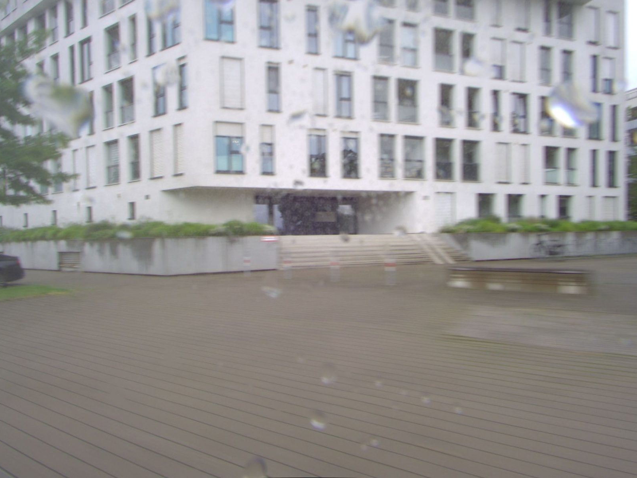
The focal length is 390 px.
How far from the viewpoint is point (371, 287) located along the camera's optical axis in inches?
419

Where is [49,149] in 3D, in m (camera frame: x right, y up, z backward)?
(-6.92, 2.22, -9.93)

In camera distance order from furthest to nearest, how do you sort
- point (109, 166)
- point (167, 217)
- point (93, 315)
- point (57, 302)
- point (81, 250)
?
1. point (109, 166)
2. point (167, 217)
3. point (81, 250)
4. point (57, 302)
5. point (93, 315)

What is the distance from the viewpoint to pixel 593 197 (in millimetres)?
25863

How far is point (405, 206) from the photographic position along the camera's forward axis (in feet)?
72.2

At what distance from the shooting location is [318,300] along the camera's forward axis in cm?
881

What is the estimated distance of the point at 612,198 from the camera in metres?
26.4

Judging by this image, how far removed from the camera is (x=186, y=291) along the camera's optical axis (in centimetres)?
1064

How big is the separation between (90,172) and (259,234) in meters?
13.2

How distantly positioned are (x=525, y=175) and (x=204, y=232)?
19.6 m

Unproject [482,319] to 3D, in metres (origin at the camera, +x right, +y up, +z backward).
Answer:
(2.81, -1.33, -6.77)

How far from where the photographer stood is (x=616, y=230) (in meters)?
22.0

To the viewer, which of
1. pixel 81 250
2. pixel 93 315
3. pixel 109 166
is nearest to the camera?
pixel 93 315

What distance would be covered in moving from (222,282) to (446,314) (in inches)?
302

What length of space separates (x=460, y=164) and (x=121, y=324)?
20059mm

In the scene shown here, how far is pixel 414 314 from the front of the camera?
23.7ft

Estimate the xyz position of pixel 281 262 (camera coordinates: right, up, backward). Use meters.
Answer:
(-1.52, -0.92, -15.94)

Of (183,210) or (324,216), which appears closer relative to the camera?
(183,210)

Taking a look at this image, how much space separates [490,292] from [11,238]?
2350 cm

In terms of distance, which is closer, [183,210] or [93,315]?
[93,315]

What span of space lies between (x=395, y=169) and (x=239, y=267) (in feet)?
34.6

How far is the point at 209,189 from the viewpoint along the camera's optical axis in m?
19.5

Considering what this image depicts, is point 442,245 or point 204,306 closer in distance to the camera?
point 204,306
